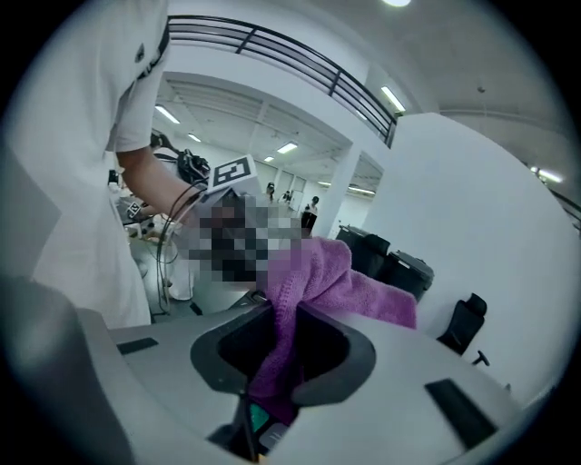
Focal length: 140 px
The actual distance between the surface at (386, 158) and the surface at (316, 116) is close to 1.58 m.
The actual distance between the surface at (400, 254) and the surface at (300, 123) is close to 2.71 m.
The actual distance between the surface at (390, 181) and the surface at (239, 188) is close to 2.83 m.
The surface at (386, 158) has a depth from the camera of 2.07 m.
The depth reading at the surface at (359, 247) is 1.58 m.
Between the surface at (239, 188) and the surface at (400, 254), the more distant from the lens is the surface at (400, 254).
